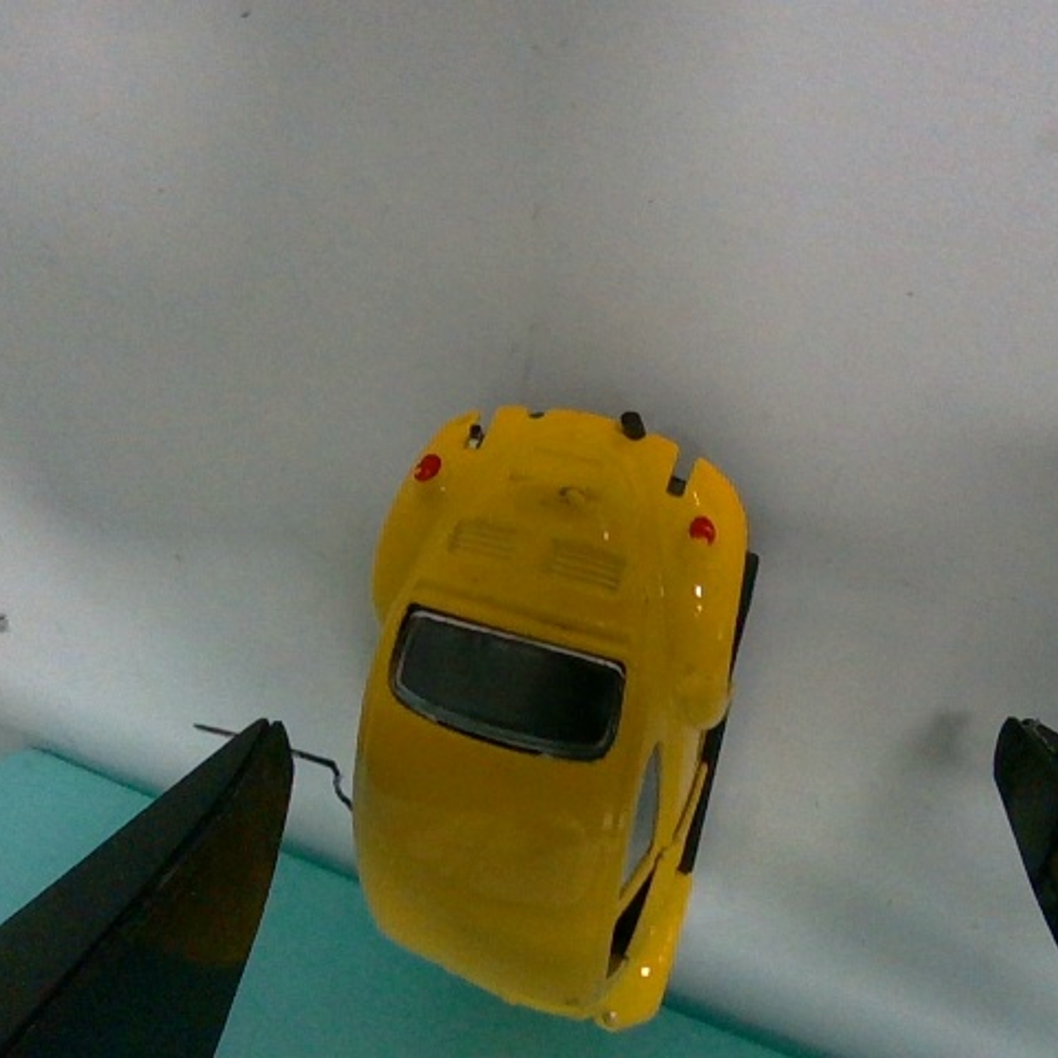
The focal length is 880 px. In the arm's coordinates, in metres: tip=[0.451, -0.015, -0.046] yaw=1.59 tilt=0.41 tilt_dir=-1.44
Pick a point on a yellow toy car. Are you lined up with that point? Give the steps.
Yellow toy car: at (563, 583)
Spot straight below the gripper: (627, 726)
Gap right in the picture ≈ -0.007 m
Gap up in the picture ≈ 0.021 m
Picture right, in the arm's axes = (cos(yaw), sin(yaw)) = (cos(1.59), sin(1.59)) = (-0.019, 1.000)
Picture up, in the arm's axes = (-sin(yaw), cos(yaw)) = (-1.000, -0.019)
Move = gap right · picture right + gap up · picture up = -0.007 · (-0.019, 1.000) + 0.021 · (-1.000, -0.019) = (-0.021, -0.007) m
Goal = tip + move = (0.451, -0.015) + (-0.021, -0.007) = (0.430, -0.022) m
Length of the move = √((-0.021)² + (-0.007)²) = 0.022 m
Lined up (within 0.02 m)? 0.022 ≥ 0.02, so no
